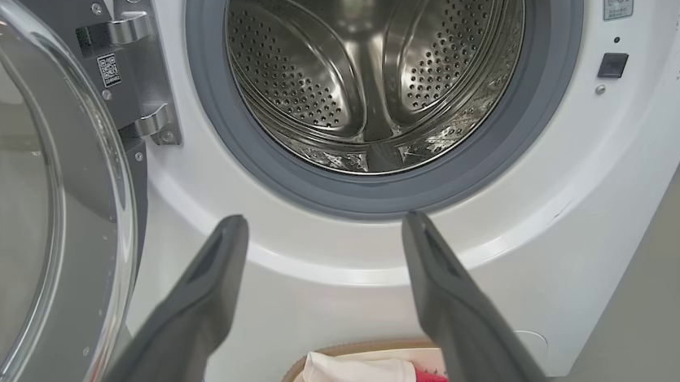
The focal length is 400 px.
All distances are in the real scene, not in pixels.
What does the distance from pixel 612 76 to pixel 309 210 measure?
0.32 m

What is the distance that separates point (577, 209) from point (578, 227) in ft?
0.07

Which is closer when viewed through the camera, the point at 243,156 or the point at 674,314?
the point at 243,156

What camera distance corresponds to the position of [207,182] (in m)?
0.41

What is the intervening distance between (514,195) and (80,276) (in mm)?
387

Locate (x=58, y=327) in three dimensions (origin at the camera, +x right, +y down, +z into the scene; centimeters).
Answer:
(-17.2, 8.4, 23.7)

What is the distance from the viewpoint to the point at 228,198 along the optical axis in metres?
0.42

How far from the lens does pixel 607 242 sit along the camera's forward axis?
1.358ft

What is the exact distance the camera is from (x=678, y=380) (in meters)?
0.62

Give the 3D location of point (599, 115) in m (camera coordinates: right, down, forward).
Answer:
(0.243, -0.071, 0.362)

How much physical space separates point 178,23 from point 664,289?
987 mm

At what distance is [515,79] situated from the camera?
1.197 ft

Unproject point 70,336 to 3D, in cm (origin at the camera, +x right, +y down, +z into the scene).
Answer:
(-16.5, 9.0, 23.8)

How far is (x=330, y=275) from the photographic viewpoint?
1.562 feet

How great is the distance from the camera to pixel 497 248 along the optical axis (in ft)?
1.45

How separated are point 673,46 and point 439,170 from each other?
22.1 cm

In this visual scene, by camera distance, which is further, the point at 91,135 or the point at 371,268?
the point at 371,268

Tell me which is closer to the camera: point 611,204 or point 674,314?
point 611,204

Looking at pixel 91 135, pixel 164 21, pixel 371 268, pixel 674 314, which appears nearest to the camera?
pixel 91 135

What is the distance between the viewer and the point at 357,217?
1.440 feet

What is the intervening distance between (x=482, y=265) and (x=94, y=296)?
0.38 meters

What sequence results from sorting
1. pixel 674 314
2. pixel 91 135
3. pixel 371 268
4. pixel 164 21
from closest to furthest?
pixel 91 135, pixel 164 21, pixel 371 268, pixel 674 314

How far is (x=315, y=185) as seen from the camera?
0.42m
